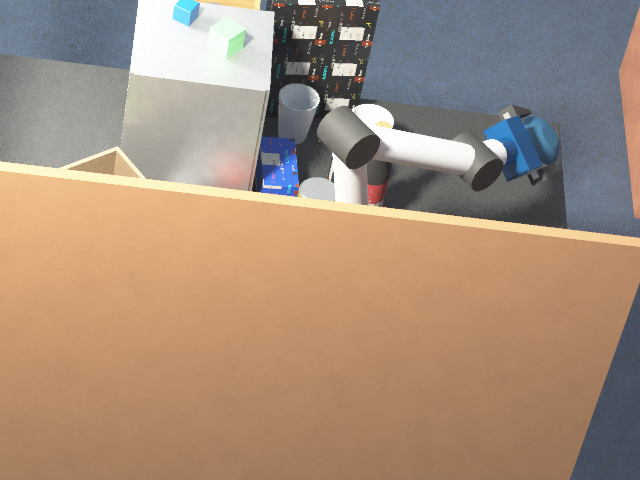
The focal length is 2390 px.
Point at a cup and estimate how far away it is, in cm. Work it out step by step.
Location: (296, 111)
Edges: (284, 137), (303, 85)
Size in the image = √((303 − 284)² + (137 − 85)²) = 55 px
Real size ≈ 10.2 cm
Depth = focal length × real size / size in the image = 2390 × 10.2 / 55 = 443.2 cm
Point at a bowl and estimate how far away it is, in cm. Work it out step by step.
Location: (543, 139)
Edges: (533, 116), (555, 161)
Size in the image = √((555 − 533)² + (161 − 116)²) = 50 px
Real size ≈ 9.0 cm
Depth = focal length × real size / size in the image = 2390 × 9.0 / 50 = 430.2 cm
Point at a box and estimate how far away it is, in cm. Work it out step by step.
Location: (277, 167)
Edges: (256, 167), (296, 167)
Size in the image = 296 − 256 = 40 px
Real size ≈ 7.3 cm
Depth = focal length × real size / size in the image = 2390 × 7.3 / 40 = 436.2 cm
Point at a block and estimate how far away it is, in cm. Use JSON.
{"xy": [186, 11], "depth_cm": 414.8}
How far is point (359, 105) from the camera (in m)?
4.42
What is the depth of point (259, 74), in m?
4.11
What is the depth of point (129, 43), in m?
6.00
